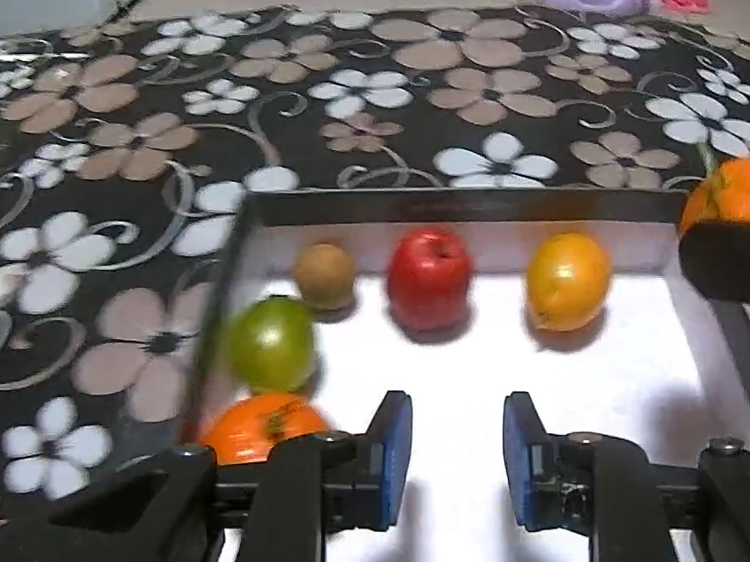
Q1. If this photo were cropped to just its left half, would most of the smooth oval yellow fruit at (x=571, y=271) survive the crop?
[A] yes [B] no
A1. [B]

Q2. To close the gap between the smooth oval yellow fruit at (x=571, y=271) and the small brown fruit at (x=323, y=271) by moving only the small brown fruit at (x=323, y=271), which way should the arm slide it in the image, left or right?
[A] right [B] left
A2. [A]

